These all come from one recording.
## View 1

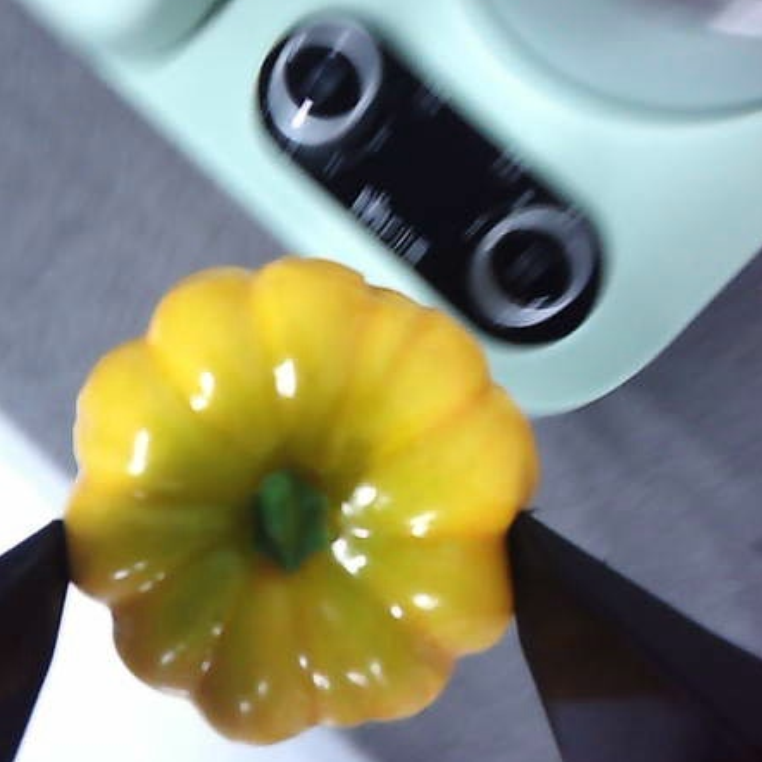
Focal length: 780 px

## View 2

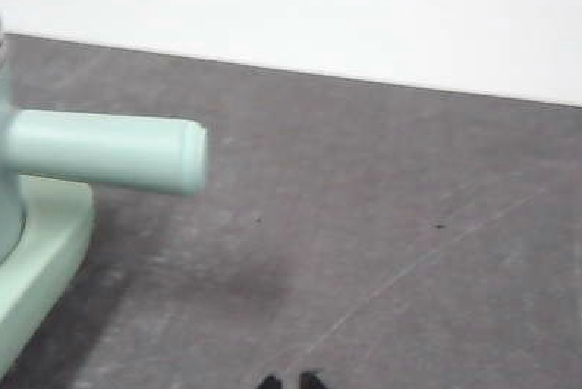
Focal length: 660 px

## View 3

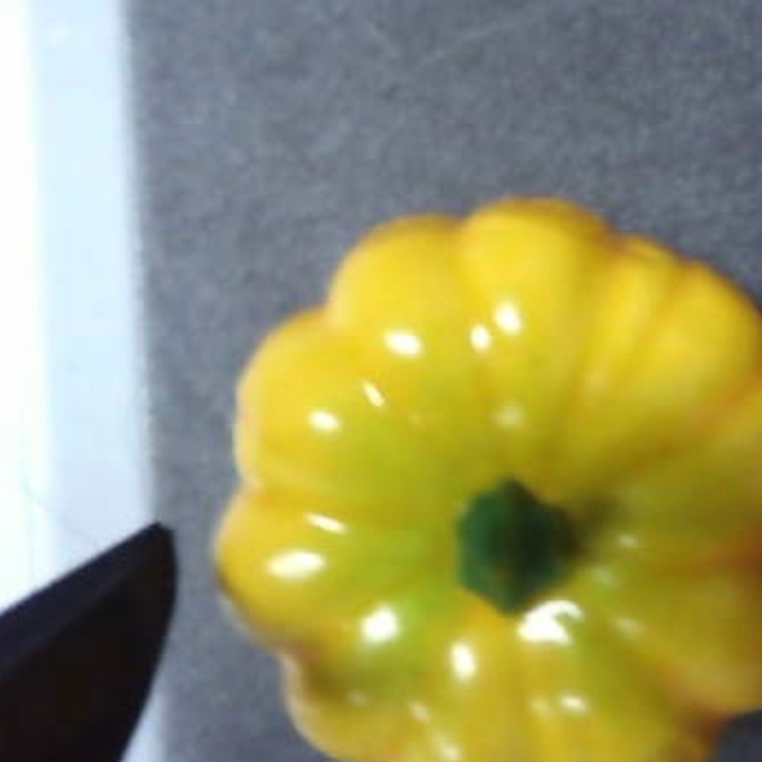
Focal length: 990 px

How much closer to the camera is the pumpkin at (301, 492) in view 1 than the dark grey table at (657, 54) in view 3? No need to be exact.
5 centimeters
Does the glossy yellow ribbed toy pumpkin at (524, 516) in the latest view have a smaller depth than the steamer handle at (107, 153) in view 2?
yes
